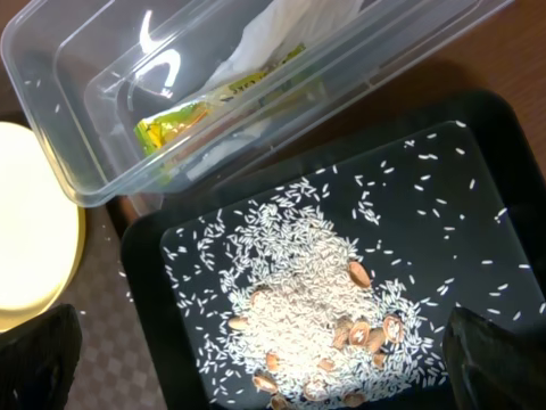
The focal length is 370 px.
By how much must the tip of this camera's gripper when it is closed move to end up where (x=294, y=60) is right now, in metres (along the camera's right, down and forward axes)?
(0.014, -0.103, 0.080)

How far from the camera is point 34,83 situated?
224 millimetres

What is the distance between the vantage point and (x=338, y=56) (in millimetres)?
189

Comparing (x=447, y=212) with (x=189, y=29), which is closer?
(x=447, y=212)

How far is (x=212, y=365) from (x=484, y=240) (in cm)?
21.5

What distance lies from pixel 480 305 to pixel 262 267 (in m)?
0.149

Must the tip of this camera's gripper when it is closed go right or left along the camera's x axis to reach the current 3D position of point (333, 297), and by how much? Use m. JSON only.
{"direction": "right", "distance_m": 0.048}

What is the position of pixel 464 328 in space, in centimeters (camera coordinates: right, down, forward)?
(4.5, 2.9, 8.8)

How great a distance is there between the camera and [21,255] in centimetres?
32.8

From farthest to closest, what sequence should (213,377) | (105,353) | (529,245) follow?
(105,353) → (213,377) → (529,245)

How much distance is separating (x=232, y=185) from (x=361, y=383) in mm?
168

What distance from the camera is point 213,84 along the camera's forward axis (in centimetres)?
25.3

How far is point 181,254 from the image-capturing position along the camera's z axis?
295 millimetres

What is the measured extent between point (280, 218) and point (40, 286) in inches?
9.00

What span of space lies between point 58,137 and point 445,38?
10.32 inches

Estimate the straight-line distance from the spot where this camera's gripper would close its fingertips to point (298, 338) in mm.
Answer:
189

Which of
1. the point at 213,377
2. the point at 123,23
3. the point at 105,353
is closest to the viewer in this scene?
the point at 123,23

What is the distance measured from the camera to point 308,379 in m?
0.269

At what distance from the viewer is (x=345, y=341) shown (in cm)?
26.5

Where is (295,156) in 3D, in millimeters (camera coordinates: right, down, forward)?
(15, -34, 258)

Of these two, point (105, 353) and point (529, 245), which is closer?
point (529, 245)

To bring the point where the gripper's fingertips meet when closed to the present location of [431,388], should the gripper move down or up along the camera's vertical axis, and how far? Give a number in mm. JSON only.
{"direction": "down", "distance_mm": 89}

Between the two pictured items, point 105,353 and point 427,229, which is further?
point 105,353

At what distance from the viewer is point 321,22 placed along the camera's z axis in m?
0.254

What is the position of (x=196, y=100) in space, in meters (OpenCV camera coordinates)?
(-0.052, -0.070, 0.245)

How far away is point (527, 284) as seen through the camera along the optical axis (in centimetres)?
24.0

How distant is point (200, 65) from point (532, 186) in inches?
9.59
